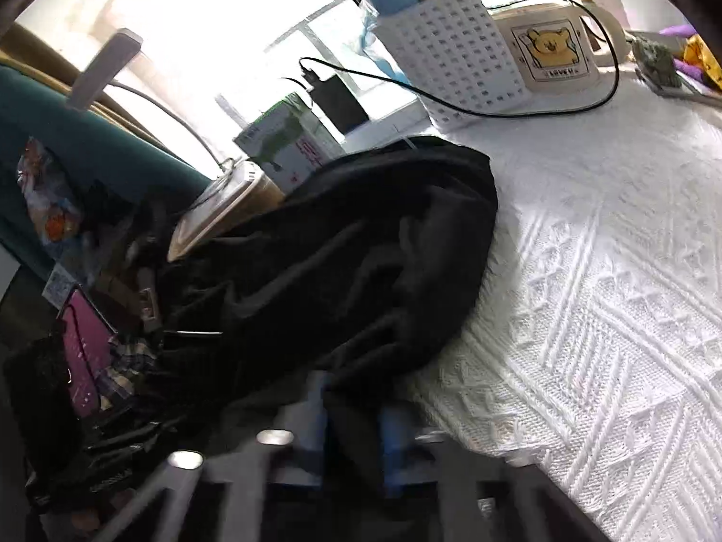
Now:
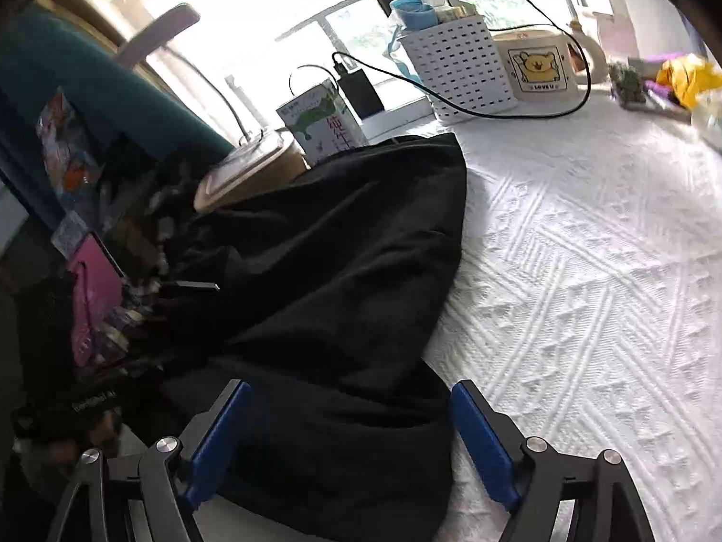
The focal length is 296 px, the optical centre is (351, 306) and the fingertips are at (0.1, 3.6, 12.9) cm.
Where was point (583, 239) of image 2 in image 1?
[653, 322]
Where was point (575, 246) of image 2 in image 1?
[642, 337]
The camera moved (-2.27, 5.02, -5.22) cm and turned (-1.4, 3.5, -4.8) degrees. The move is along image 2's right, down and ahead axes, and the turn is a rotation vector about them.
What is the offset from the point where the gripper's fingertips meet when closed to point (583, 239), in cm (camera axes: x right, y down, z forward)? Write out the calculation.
Match in image 1: (653, 322)
Lens distortion: too large to triangulate
Depth ~ 12.2 cm
Right of the camera ~ 12.8 cm
Down from the camera ~ -3.7 cm
Offset = (right, down, depth) - fingertips = (12.8, -3.7, 12.2) - (0.1, 3.6, 12.9) = (12.7, -7.3, -0.7) cm
Would the fingertips close on that exact spot? no
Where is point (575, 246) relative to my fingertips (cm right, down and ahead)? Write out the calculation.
Match in image 1: (642, 337)
Lens distortion: too large to triangulate
Depth ~ 12.3 cm
Right of the camera ~ 12.1 cm
Down from the camera ~ -3.2 cm
Offset = (right, down, depth) - fingertips = (12.1, -3.2, 12.3) - (0.1, 3.6, 12.9) = (12.0, -6.8, -0.6) cm
Would the fingertips close on that exact spot? no
